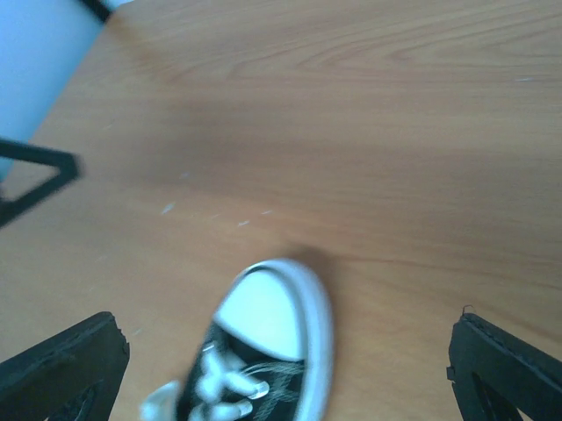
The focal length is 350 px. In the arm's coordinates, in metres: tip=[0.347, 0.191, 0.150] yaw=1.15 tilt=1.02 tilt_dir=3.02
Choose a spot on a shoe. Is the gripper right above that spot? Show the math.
Shoe: at (262, 367)
Spot straight below the gripper: (386, 367)
Gap right in the image ≈ -0.065 m
Gap up in the image ≈ -0.001 m
Image right, in the arm's axes = (cos(yaw), sin(yaw)) = (cos(1.15), sin(1.15)) = (0.408, 0.913)
Image up, in the arm's axes = (-sin(yaw), cos(yaw)) = (-0.913, 0.408)
Move = gap right × image right + gap up × image up = -0.065 × (0.408, 0.913) + (-0.001) × (-0.913, 0.408) = (-0.026, -0.060) m
Target = tip + move = (0.347, 0.191) + (-0.026, -0.060) = (0.321, 0.131) m
Distance to move = √((-0.026)² + (-0.060)²) = 0.065 m
Lined up (within 0.02 m)? 0.065 ≥ 0.02, so no
